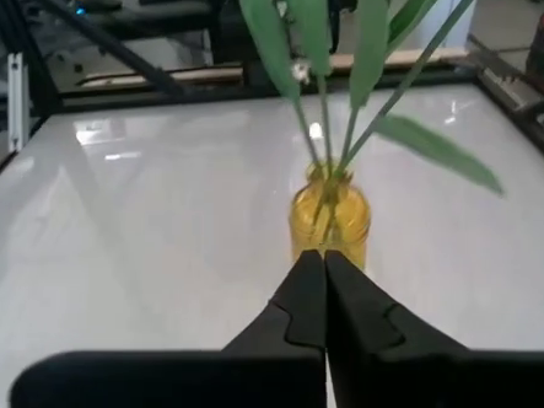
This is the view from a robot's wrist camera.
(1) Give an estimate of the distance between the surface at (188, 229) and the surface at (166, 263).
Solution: 0.053 meters
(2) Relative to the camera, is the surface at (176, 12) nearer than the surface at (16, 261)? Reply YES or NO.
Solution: NO
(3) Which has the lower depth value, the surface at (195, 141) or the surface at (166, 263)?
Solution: the surface at (166, 263)
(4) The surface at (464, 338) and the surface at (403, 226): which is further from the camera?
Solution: the surface at (403, 226)
